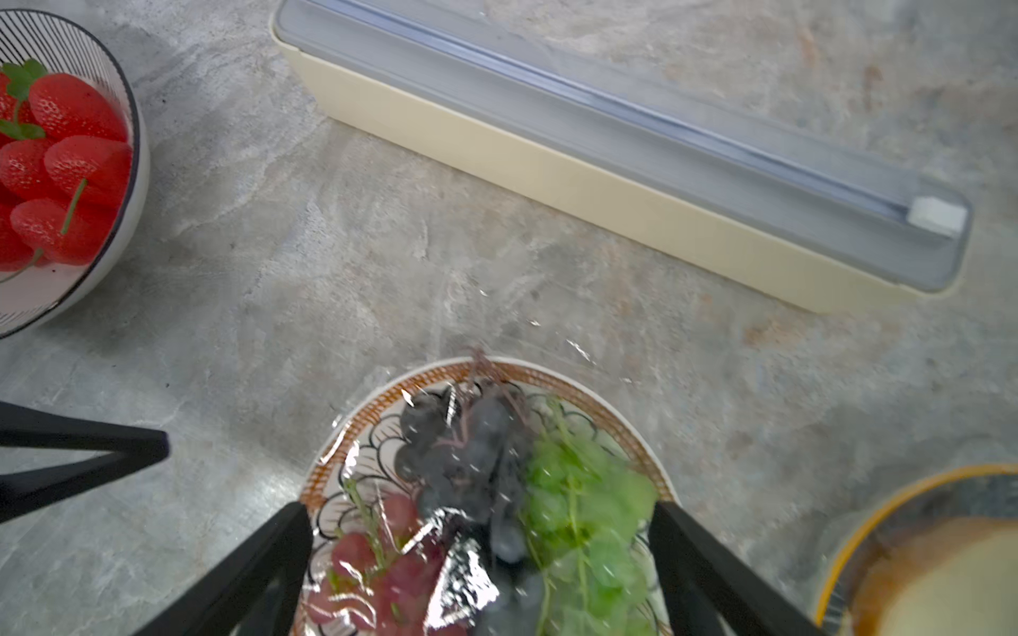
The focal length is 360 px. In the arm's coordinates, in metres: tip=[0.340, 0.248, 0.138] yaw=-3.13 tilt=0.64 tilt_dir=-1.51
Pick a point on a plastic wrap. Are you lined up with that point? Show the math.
Plastic wrap: pixel (485, 484)
Spot straight below the gripper: (495, 462)
Offset right in the picture ≈ -0.004 m
Offset up in the picture ≈ -0.010 m
Picture right, in the arm's axes = (cos(yaw), sin(yaw)) = (cos(-3.13), sin(-3.13)) = (-1.000, -0.012)
Picture up, in the arm's axes = (-sin(yaw), cos(yaw)) = (0.012, -1.000)
Move = offset right · picture right + offset up · picture up = -0.004 · (-1.000, -0.012) + (-0.010) · (0.012, -1.000) = (0.004, 0.010) m
Target = tip + move = (0.340, 0.248) + (0.004, 0.010) = (0.344, 0.258) m
Distance to move = √(0.004² + 0.010²) = 0.011 m
Lined up (within 0.02 m)? 0.011 < 0.02, so yes
